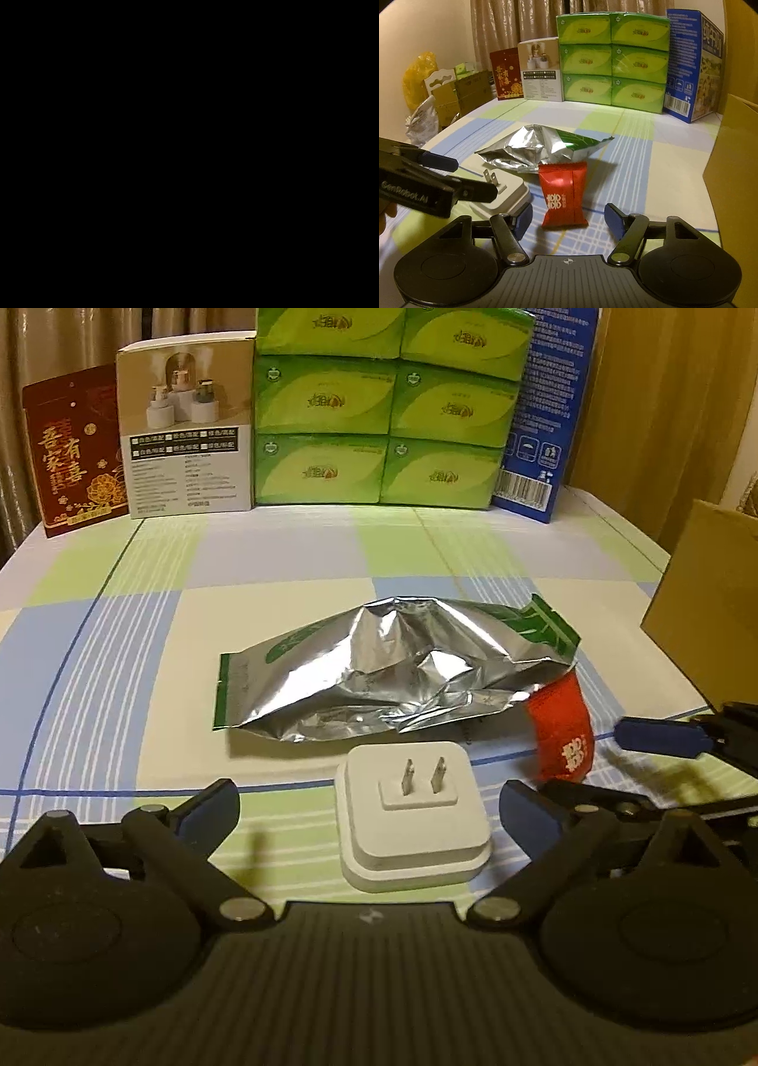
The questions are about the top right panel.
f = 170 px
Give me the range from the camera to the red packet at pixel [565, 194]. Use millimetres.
approximately 159 millimetres
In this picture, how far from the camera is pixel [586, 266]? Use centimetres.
approximately 5.3 centimetres
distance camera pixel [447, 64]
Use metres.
approximately 1.253 metres
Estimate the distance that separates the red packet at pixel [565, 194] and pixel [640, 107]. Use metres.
approximately 0.348 metres
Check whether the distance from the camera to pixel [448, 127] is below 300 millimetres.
no
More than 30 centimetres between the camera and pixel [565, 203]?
no
